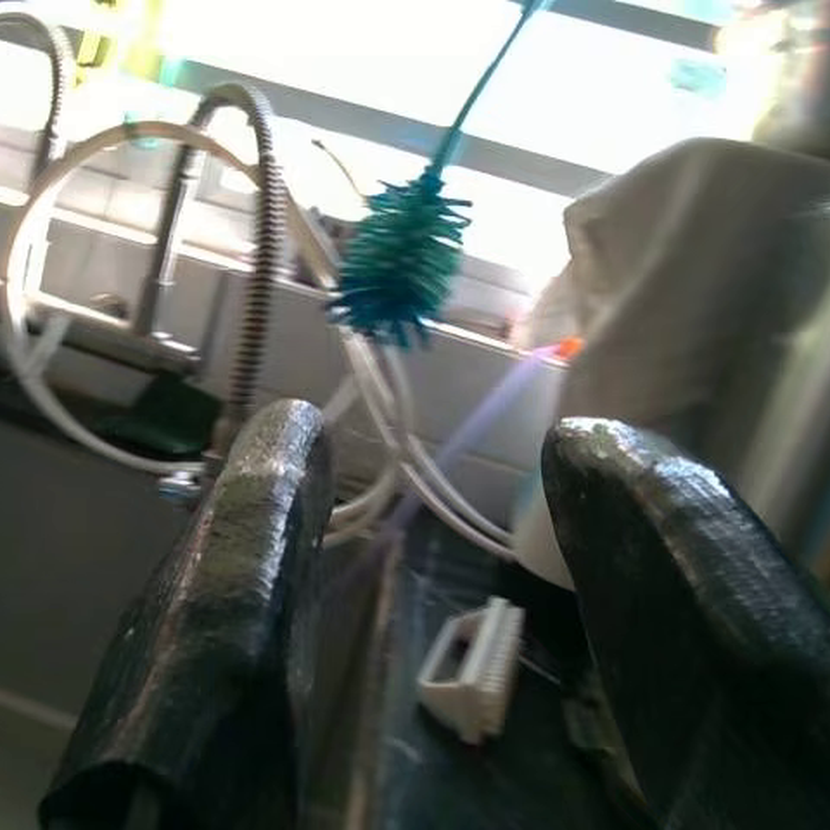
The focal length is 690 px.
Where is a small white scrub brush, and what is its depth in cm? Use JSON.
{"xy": [466, 671], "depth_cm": 28.3}
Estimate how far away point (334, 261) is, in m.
0.38
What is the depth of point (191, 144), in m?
0.44
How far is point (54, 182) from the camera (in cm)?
45.4
